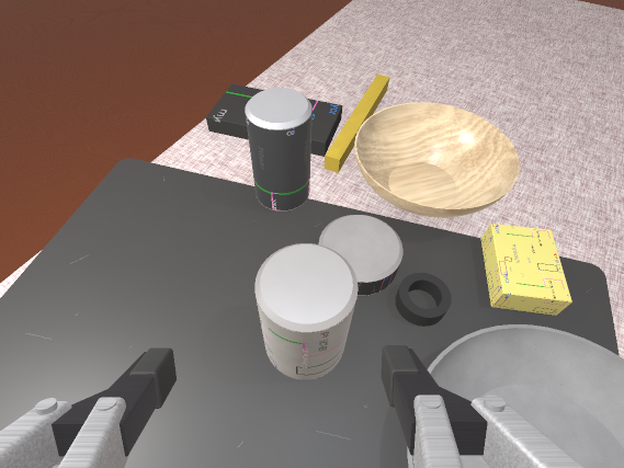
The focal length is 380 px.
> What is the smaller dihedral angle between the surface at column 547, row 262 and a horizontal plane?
approx. 0°
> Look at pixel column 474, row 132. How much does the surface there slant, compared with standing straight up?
approx. 28°
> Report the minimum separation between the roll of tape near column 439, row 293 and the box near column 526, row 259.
approx. 45 millimetres
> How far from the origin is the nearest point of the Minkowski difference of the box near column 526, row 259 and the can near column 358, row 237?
approx. 93 millimetres
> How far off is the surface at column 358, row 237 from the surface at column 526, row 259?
approx. 169 millimetres
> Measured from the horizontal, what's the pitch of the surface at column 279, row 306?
approx. 0°
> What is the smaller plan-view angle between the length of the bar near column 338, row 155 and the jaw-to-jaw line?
approx. 65°
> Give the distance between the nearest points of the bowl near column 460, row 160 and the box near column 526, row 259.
approx. 18 millimetres
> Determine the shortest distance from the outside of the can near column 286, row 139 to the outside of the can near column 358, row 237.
approx. 57 millimetres
